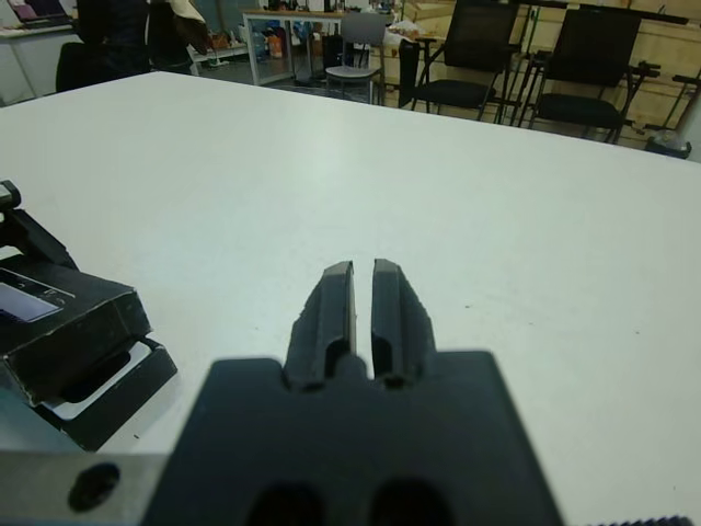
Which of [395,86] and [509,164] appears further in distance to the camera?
[395,86]

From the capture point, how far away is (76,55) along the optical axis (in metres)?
1.789

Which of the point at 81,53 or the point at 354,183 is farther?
the point at 81,53

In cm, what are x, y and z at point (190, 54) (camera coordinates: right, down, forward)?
(-115.4, -152.4, 216.0)

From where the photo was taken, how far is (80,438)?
0.434 ft

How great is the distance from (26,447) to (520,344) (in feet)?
0.822

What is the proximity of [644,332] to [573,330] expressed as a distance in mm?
45

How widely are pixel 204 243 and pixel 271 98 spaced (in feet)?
1.482

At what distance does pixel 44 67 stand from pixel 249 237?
10.460 ft

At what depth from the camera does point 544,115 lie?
1922 mm

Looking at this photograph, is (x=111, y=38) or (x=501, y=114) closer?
(x=111, y=38)

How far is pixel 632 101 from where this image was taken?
2075 mm

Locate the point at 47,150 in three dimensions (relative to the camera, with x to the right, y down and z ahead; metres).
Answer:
(-0.399, -0.166, 0.401)

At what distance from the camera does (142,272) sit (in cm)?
23.1

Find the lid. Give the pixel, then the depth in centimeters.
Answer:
(61, 319), 12.5 centimeters

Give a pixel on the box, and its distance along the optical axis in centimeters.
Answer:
(119, 401), 14.5 centimeters

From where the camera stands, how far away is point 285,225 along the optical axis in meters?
0.280

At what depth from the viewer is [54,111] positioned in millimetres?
529

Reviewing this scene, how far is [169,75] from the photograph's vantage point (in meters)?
0.740
